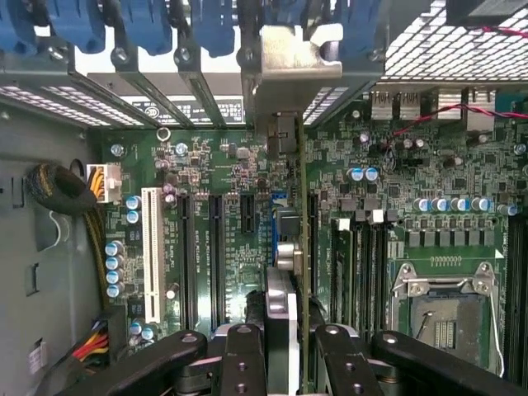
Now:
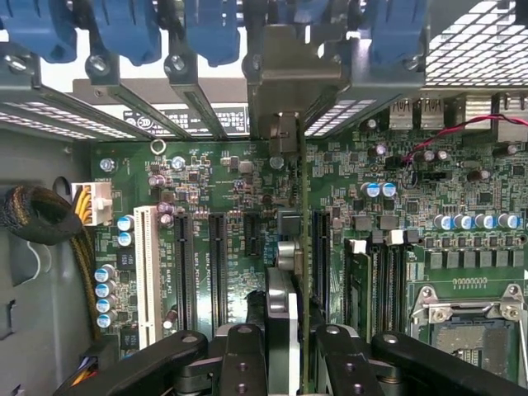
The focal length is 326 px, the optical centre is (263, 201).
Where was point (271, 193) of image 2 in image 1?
[265, 177]
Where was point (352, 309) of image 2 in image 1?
[338, 282]
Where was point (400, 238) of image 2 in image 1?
[381, 217]
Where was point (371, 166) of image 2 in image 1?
[356, 153]
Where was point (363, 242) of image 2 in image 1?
[347, 220]
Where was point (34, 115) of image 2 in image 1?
[61, 100]
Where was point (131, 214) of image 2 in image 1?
[138, 194]
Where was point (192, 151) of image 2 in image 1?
[194, 138]
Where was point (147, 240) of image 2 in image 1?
[153, 217]
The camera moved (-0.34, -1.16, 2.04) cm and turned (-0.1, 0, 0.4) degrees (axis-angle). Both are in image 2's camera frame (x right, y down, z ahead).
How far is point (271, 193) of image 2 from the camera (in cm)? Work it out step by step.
In image 1: (265, 177)
Lens distortion: small
With the camera's turn undone = (265, 177) rotated by (0.1, 0, -0.4) degrees = (265, 176)
Shift in y = 176 - 193 = -17 px
Pixels from centre = 176 - 201 = -25 px
Depth = (focal length * move down - pixels from centre * move ahead) / shift = (326 * (-1.16) - (-25) * 2.04) / (-17) = (-378.16 - (-51)) / (-17) = -327.16 / (-17) = 19.2 cm
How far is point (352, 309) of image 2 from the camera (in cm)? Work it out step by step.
In image 1: (338, 282)
Lens distortion: small
With the camera's turn undone = (338, 282) rotated by (0.1, 0, -0.4) degrees = (339, 281)
Shift in y = 281 - 309 = -28 px
Pixels from centre = 281 - 201 = 80 px
Depth = (focal length * move down - pixels from centre * move ahead) / shift = (326 * (-1.16) - 80 * 2.04) / (-28) = (-378.16 - 163.2) / (-28) = -541.36 / (-28) = 19.3 cm
